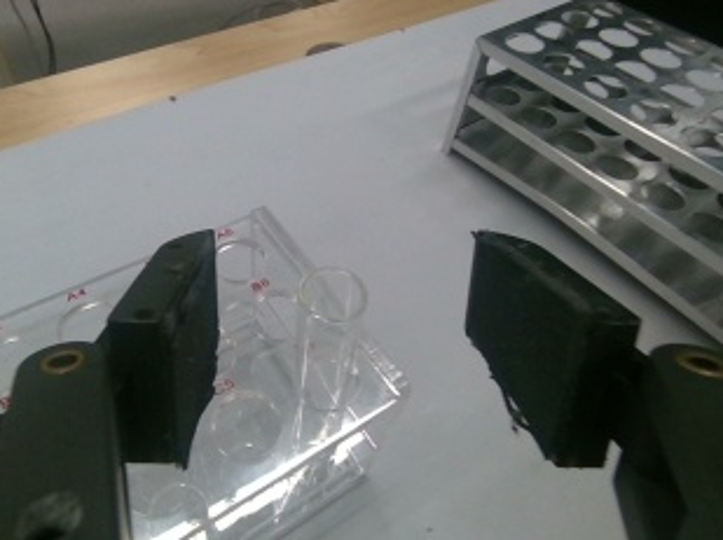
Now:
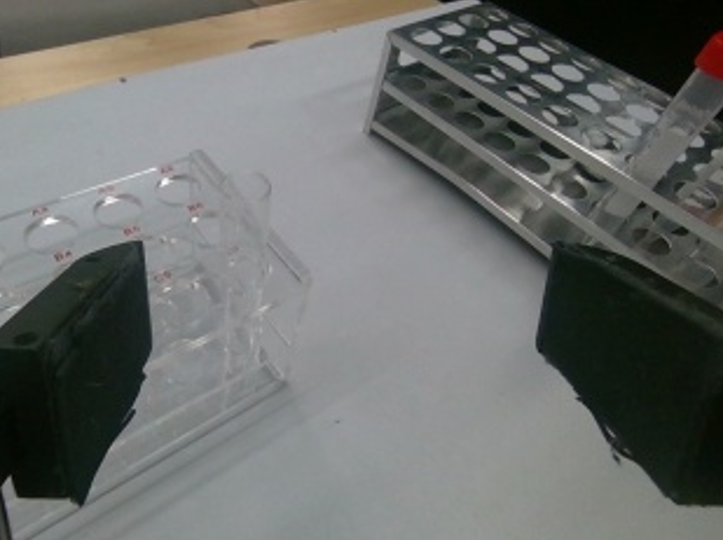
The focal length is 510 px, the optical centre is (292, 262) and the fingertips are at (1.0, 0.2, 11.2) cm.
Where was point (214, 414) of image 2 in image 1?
[285, 518]
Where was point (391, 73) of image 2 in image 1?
[478, 85]
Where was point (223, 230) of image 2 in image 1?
[295, 316]
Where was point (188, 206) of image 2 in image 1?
[252, 284]
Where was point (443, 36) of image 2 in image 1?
[545, 41]
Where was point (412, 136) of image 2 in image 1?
[496, 153]
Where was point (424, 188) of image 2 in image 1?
[516, 217]
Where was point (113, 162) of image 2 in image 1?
[163, 197]
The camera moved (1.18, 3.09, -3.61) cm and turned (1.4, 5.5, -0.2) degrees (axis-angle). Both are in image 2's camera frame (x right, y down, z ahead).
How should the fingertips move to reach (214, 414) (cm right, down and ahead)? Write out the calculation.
In image 1: (285, 518)
Lens distortion: small
Corrected for the turn = (285, 518) rotated by (-1.4, -5.5, 0.2) degrees = (234, 535)
Shift in y = 535 - 414 = 121 px
Pixels from centre = 535 - 262 = 273 px
Depth = (focal length * move down - pixels from centre * move ahead) / shift = (510 * 3.09 - 273 * (-3.61)) / 121 = (1575.9 - (-985.53)) / 121 = 2561.43 / 121 = 21.2 cm
Right of the camera = (x - centre x) * depth / focal length = (214 - 292) * 21.2 / 510 = -3.2 cm
Down from the camera = (y - centre y) * depth / focal length = (414 - 262) * 21.2 / 510 = 6.3 cm
From the fingertips = (right, down, depth) - fingertips = (-3.2, 6.3, 21.2) - (1.0, 0.2, 11.2) = (-4.2, 6.1, 10.0) cm
Between the fingers? no
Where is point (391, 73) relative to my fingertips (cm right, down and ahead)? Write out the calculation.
In image 1: (478, 85)
Lens distortion: small
Corrected for the turn = (478, 85) rotated by (-1.4, -5.5, 0.2) degrees = (424, 104)
Shift in x = 424 - 391 = 33 px
Pixels from centre = 424 - 292 = 132 px
Depth = (focal length * move right - pixels from centre * move ahead) / shift = (510 * 1.18 - 132 * (-3.61)) / 33 = (601.8 - (-476.52)) / 33 = 1078.32 / 33 = 32.7 cm
Right of the camera = (x - centre x) * depth / focal length = (391 - 292) * 32.7 / 510 = 6.3 cm
Down from the camera = (y - centre y) * depth / focal length = (73 - 262) * 32.7 / 510 = -12.1 cm
From the fingertips = (right, down, depth) - fingertips = (6.3, -12.1, 32.7) - (1.0, 0.2, 11.2) = (5.3, -12.3, 21.5) cm
Between the fingers? no
